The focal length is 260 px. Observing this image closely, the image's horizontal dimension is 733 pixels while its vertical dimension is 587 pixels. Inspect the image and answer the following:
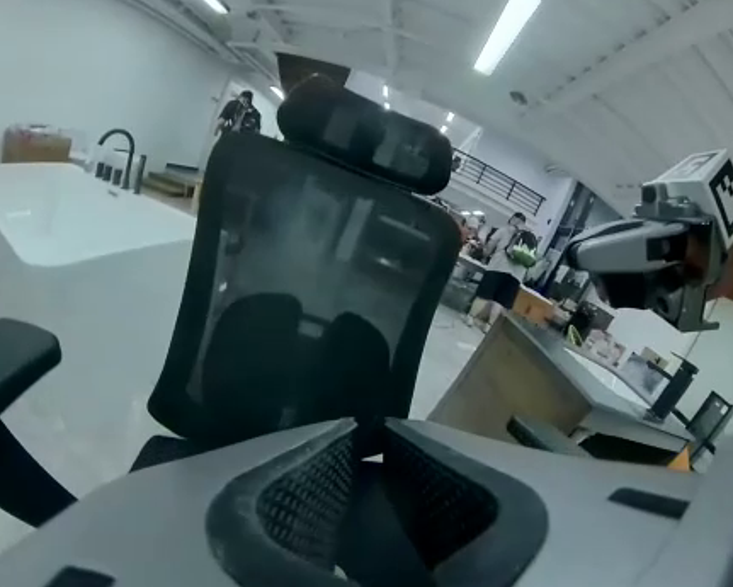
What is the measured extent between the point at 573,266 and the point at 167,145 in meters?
5.607

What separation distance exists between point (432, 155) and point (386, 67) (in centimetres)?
366.4

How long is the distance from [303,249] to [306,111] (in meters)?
0.263

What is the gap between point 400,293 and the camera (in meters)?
0.522

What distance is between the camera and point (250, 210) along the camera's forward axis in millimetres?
428

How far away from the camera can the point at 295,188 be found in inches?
18.09

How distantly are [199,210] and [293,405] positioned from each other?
38.2cm

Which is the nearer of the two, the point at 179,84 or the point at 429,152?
the point at 429,152

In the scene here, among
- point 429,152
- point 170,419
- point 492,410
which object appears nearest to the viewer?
point 170,419

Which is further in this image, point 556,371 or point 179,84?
point 179,84

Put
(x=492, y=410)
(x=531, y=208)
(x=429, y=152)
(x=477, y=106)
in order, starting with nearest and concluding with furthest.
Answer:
(x=429, y=152) < (x=492, y=410) < (x=477, y=106) < (x=531, y=208)

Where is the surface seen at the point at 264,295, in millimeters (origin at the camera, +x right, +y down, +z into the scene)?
(-176, 3, 428)

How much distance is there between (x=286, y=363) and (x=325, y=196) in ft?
1.056

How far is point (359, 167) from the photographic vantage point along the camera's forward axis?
0.496 m

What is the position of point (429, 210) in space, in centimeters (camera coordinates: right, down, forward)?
(13.8, -18.3, 54.1)

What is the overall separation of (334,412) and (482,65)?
2.952m

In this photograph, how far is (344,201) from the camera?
19.49 inches

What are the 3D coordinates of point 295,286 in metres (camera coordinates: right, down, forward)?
(-0.128, -0.012, 0.453)

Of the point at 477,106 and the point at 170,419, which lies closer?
the point at 170,419

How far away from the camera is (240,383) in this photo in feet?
1.315

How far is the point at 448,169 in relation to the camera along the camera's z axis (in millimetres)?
503

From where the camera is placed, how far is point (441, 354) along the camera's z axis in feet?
7.231

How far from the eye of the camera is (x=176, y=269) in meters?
0.769
